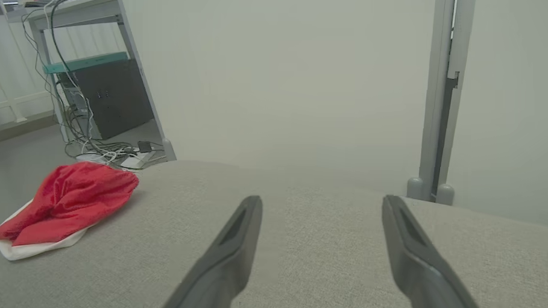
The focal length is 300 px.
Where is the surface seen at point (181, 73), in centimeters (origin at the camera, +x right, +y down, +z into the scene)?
(-29.7, -26.2, 104.2)

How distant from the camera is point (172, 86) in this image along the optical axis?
109.5 cm

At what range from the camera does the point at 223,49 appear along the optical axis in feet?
2.97

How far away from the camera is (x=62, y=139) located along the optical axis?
2.29 m

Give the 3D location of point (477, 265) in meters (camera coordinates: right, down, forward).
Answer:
(0.211, 0.116, 0.275)

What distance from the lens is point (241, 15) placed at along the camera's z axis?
828mm

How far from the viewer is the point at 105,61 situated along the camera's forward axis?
205.3 centimetres

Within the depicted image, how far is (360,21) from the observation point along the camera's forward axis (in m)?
0.65

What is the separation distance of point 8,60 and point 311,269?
124.22 inches

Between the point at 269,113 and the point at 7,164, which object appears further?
the point at 7,164

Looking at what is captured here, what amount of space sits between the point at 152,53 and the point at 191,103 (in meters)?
0.21

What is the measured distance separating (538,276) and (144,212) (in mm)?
516

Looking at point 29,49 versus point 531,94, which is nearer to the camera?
point 531,94

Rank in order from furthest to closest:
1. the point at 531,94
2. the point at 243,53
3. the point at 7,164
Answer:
1. the point at 7,164
2. the point at 243,53
3. the point at 531,94

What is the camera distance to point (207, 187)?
1.749 ft

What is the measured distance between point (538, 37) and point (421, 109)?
243 mm

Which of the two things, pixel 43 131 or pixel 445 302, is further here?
pixel 43 131

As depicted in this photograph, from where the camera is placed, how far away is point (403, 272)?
7.7 cm

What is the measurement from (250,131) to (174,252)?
0.63m

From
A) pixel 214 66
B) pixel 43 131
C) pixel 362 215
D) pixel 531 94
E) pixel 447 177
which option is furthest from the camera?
pixel 43 131

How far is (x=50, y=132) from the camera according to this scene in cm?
251.2

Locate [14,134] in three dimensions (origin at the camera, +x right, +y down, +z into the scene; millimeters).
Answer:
(-1979, -141, 2520)

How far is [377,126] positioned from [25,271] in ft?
2.26
